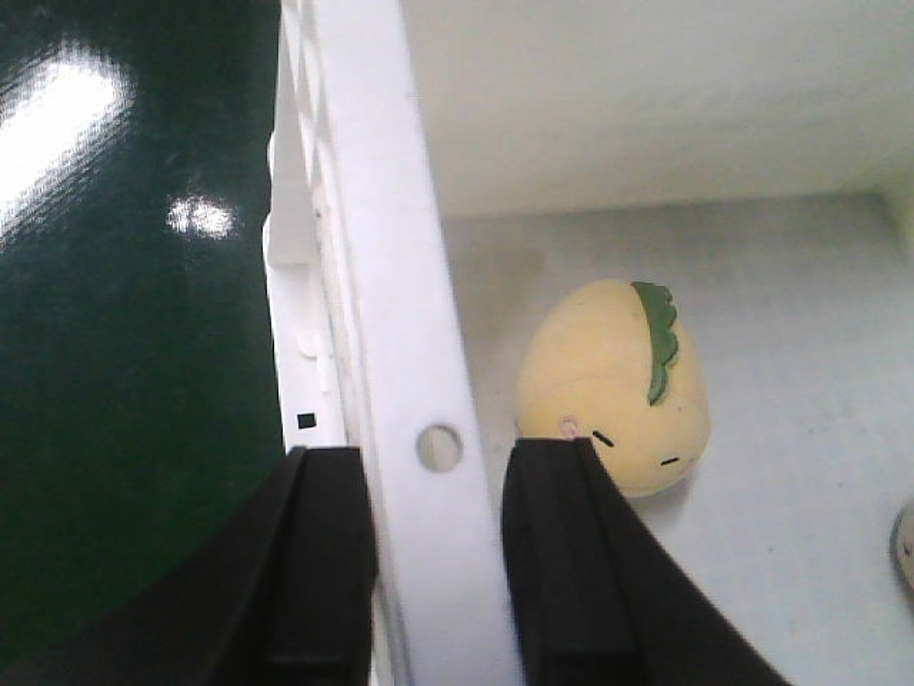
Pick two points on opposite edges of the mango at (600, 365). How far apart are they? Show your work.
True size ≈ 7.6 cm
Edges: (538, 329), (709, 427)
Apparent size = √((709 - 538)² + (427 - 329)²) = 197 px
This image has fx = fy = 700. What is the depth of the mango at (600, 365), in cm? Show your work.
Distance = focal length × true size / apparent size = 700 × 7.6 / 197 = 27.0 cm
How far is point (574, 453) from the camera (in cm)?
9.7
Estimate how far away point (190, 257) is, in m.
0.351
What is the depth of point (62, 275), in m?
0.341
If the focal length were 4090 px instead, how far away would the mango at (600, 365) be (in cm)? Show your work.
Distance = focal length × true size / apparent size = 4090 × 7.6 / 197 = 157.8 cm
